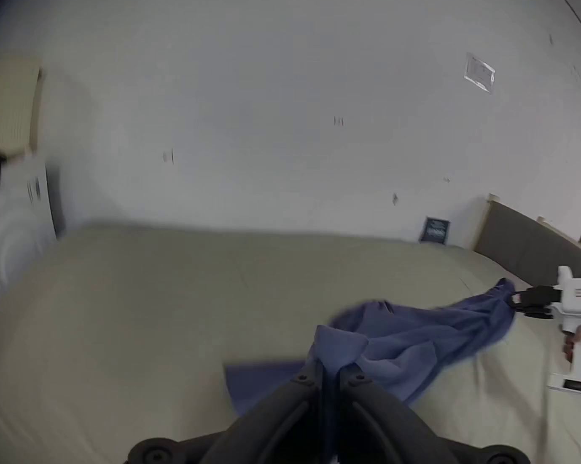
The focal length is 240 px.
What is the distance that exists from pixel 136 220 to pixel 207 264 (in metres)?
0.540

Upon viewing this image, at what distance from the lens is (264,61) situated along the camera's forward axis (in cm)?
75.2

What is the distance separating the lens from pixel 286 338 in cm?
41.4

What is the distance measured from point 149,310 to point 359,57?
3.457ft

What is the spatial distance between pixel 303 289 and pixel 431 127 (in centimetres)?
91.9

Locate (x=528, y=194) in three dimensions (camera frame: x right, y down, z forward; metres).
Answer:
(1.607, -0.343, 1.072)

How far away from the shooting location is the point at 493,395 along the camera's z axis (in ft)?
0.872

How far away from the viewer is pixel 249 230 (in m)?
0.996

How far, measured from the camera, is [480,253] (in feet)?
3.304

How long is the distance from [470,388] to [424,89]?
110.3 centimetres

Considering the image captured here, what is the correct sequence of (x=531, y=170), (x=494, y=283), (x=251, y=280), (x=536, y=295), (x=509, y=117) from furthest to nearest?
(x=531, y=170), (x=509, y=117), (x=494, y=283), (x=251, y=280), (x=536, y=295)

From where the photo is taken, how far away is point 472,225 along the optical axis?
1.103m

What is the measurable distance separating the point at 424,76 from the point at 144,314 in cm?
126.5

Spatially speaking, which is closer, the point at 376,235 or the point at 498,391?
the point at 498,391

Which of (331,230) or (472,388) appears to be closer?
(472,388)

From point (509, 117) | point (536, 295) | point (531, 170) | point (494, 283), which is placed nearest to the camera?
point (536, 295)

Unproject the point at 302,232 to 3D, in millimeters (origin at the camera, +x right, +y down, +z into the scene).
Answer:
(51, 1, 1027)

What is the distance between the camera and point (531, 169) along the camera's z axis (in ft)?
3.268

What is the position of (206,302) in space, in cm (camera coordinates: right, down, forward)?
(-18.5, 14.5, 48.4)

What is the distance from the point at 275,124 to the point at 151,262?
627 mm

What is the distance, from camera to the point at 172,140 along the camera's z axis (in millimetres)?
824

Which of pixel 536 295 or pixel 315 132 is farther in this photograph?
pixel 315 132

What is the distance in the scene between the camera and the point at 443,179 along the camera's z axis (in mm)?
997
